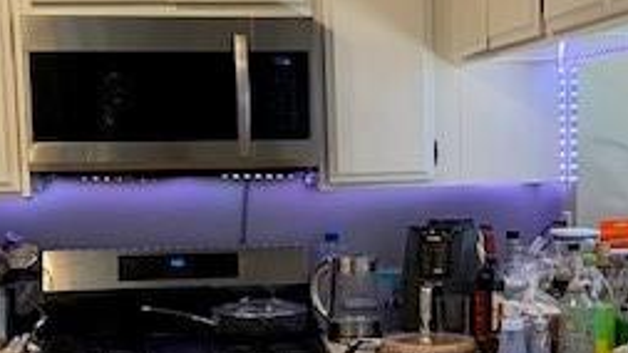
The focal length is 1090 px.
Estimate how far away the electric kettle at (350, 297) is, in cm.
319.3
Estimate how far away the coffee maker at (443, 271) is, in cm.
311.3
